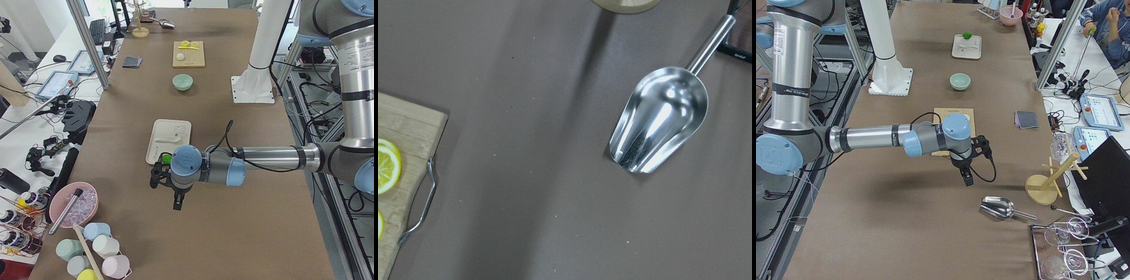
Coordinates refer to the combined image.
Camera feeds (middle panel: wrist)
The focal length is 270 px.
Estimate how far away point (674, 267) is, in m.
0.359
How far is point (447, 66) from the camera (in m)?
0.387
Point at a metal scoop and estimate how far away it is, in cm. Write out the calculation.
Pixel: (659, 128)
Edges: (659, 69), (705, 115)
Apparent size = √((705 − 659)² + (115 − 69)²) = 65 px
Real size ≈ 8.6 cm
Depth = focal length × real size / apparent size = 270 × 8.6 / 65 = 35.7 cm
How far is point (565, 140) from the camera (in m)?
0.379
